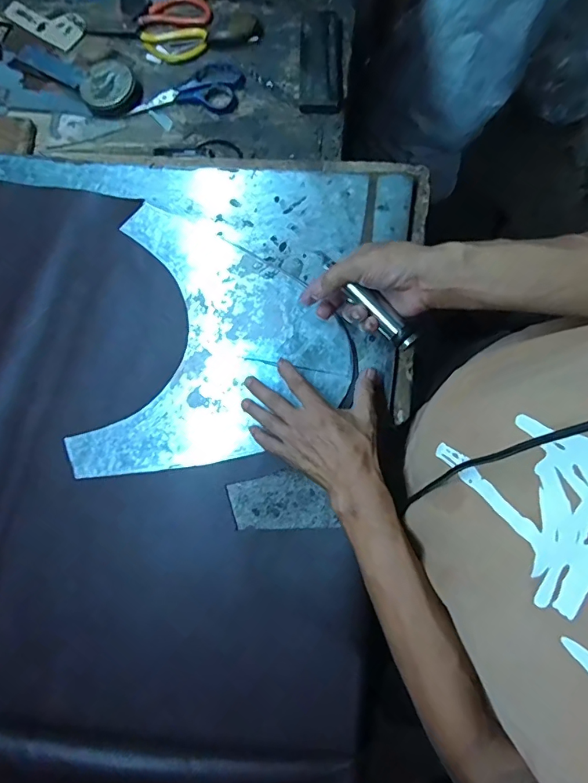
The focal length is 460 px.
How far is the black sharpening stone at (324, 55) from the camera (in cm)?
62.8
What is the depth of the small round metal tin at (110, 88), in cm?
63.3
